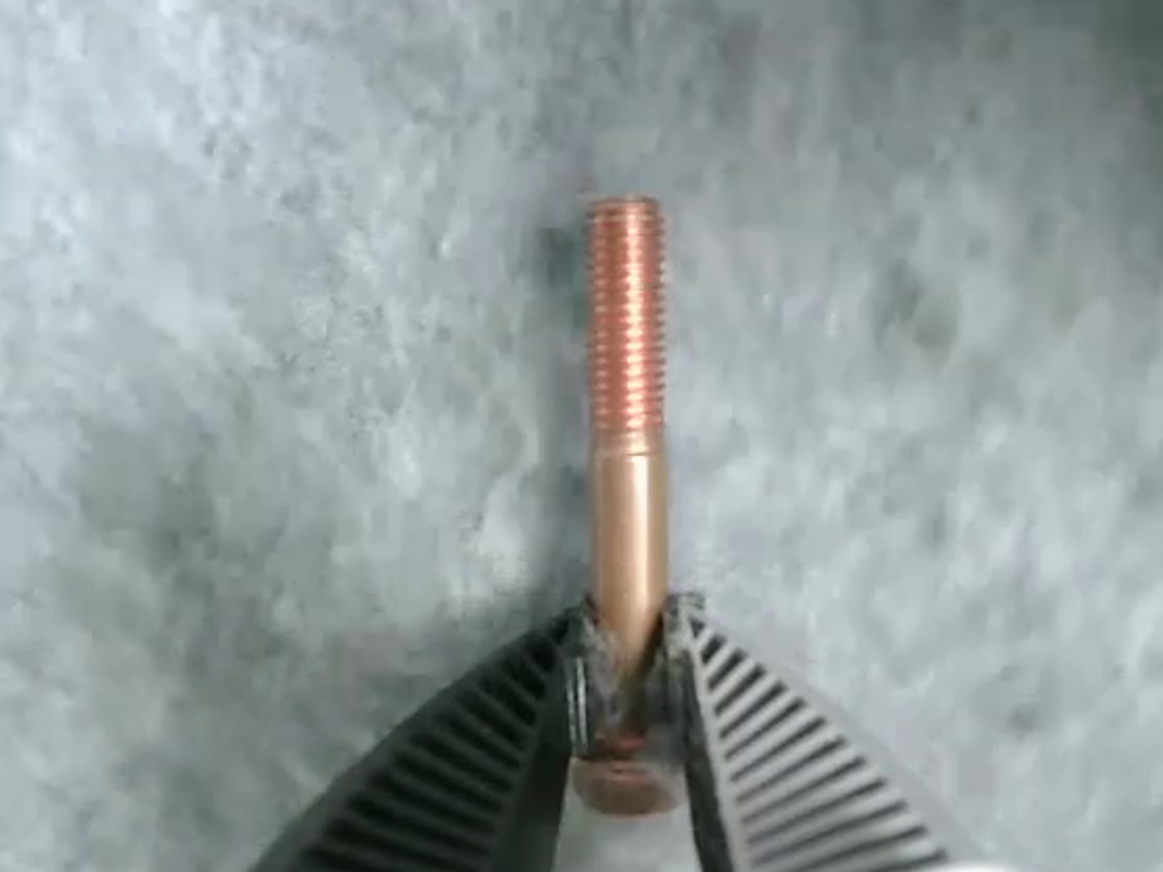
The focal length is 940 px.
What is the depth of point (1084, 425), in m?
0.120
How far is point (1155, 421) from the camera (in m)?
0.118
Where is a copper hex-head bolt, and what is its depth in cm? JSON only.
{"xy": [626, 343], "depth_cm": 11.8}
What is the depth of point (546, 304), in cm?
13.1
